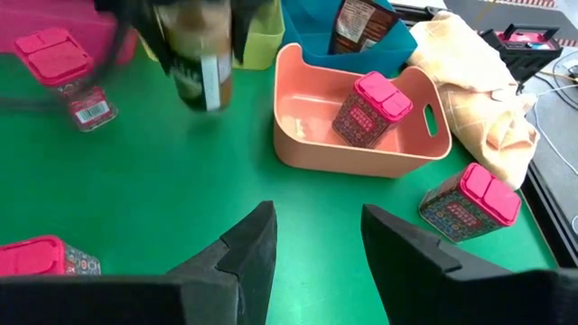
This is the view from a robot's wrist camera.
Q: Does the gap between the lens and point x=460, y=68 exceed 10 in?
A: Yes
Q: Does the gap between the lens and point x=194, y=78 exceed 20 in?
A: No
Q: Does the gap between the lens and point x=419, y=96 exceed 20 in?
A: No
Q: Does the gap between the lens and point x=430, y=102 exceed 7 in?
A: Yes
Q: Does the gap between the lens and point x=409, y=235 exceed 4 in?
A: No
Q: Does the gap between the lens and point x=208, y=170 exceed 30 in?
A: No
